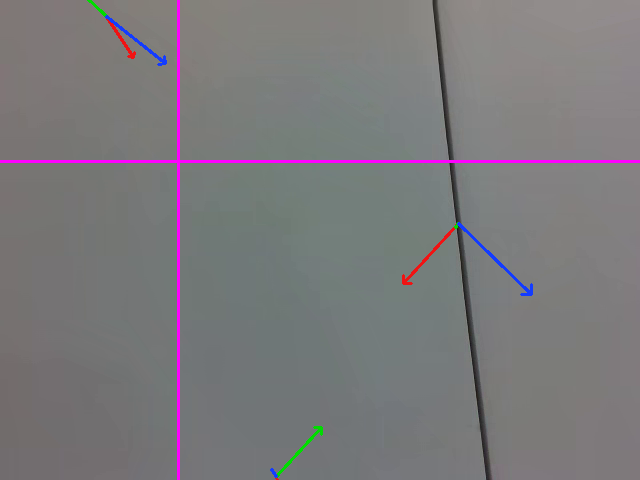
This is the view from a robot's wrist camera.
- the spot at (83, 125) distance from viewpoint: 0.377 metres.
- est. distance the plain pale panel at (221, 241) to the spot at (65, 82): 0.137 metres.
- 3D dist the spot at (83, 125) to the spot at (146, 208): 0.064 metres.
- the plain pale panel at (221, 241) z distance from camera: 0.383 metres.
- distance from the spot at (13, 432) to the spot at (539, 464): 0.323 metres.
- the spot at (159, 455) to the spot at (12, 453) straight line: 0.080 metres.
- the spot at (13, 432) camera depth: 0.343 metres.
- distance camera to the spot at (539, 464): 0.402 metres.
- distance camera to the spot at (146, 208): 0.377 metres.
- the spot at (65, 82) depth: 0.379 metres.
